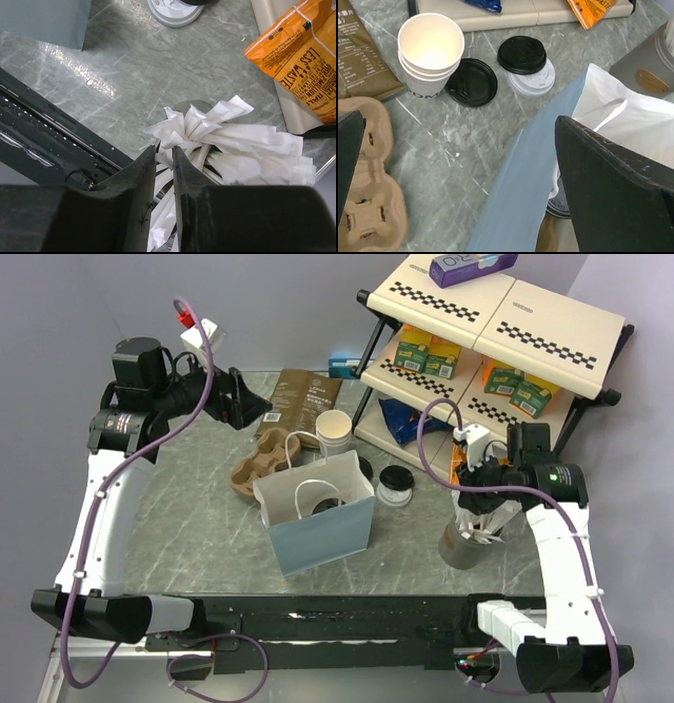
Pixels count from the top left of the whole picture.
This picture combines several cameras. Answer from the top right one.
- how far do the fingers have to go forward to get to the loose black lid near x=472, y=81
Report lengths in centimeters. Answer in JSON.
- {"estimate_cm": 29.1}
